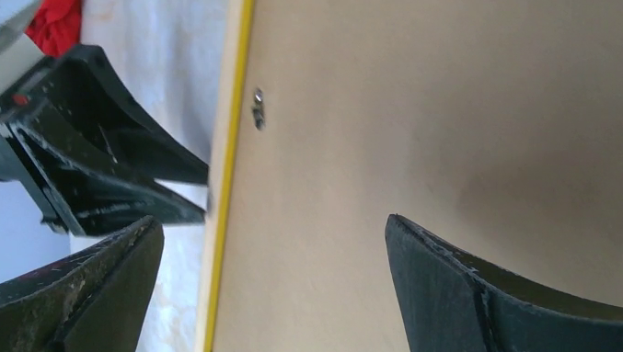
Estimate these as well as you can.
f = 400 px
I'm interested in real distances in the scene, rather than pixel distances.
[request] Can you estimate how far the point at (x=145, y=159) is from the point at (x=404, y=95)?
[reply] approximately 18.2cm
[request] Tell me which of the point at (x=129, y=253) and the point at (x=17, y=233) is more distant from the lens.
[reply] the point at (x=17, y=233)
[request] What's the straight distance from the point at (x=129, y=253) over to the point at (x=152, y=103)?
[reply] approximately 27.2cm
